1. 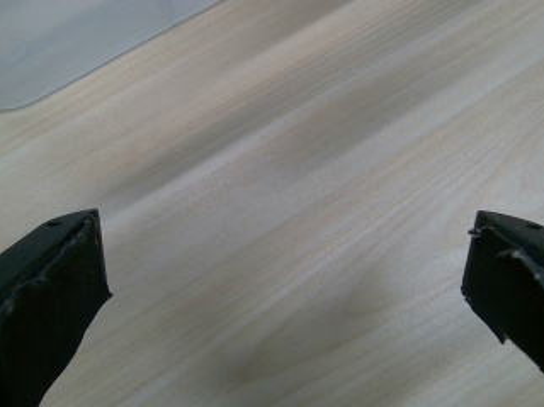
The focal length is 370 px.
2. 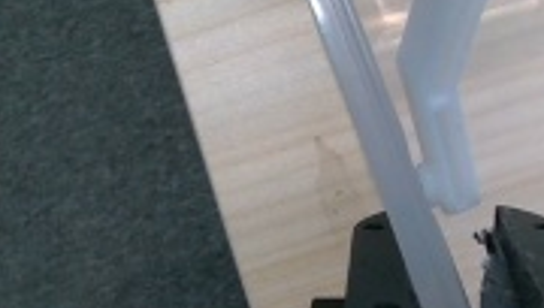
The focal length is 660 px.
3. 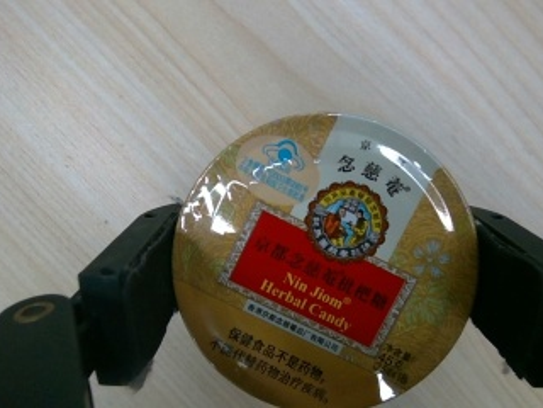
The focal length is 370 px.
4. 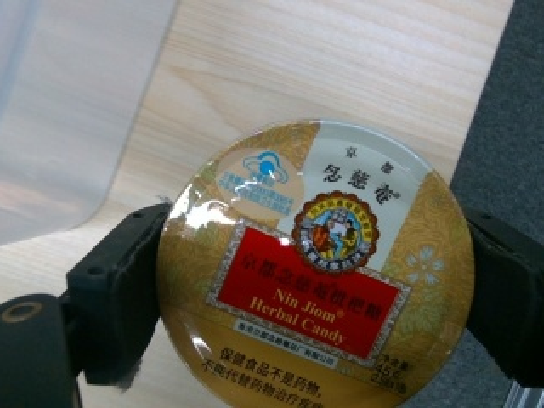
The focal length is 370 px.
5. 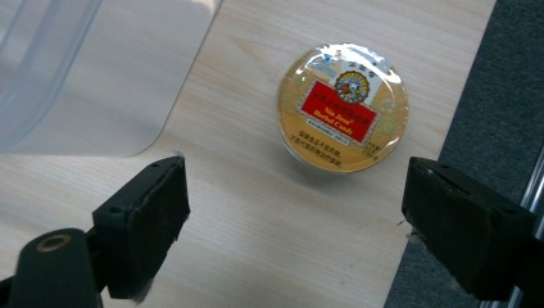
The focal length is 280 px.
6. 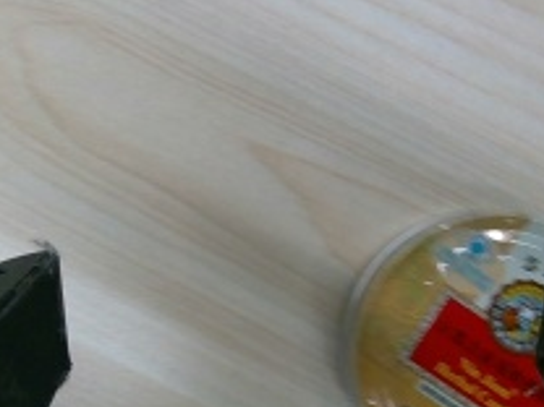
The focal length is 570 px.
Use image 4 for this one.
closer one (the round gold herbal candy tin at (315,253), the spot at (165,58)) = the round gold herbal candy tin at (315,253)
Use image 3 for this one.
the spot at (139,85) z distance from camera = 0.138 m
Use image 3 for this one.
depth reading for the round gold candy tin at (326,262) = 0.071 m
